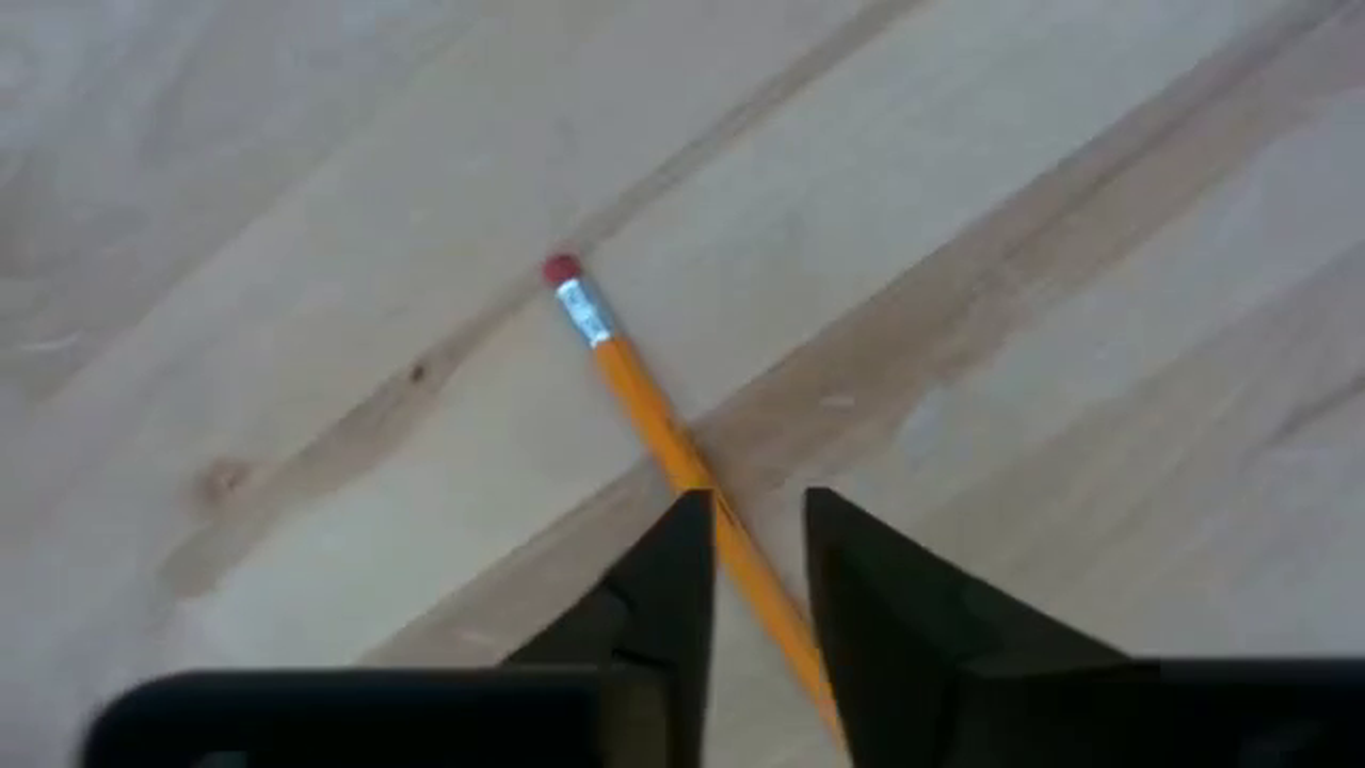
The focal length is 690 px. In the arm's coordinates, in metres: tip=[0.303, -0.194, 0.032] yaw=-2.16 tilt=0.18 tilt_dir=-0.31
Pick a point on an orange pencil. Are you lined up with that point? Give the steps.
Orange pencil: at (643, 397)
Going straight down, the gripper lands at: (745, 449)
Gap right in the picture: about -0.022 m
Gap up in the picture: about 0.011 m
Picture right, in the arm's axes = (cos(yaw), sin(yaw)) = (cos(-2.16), sin(-2.16)) = (-0.556, -0.831)
Picture up, in the arm's axes = (-sin(yaw), cos(yaw)) = (0.831, -0.556)
Move = gap right * picture right + gap up * picture up = -0.022 * (-0.556, -0.831) + 0.011 * (0.831, -0.556) = (0.021, 0.012) m
Goal = tip + move = (0.303, -0.194) + (0.021, 0.012) = (0.324, -0.182) m
Distance to move = sqrt(0.021^2 + 0.012^2) = 0.024 m
Lined up (within 0.02 m)? 0.024 >= 0.02, so no
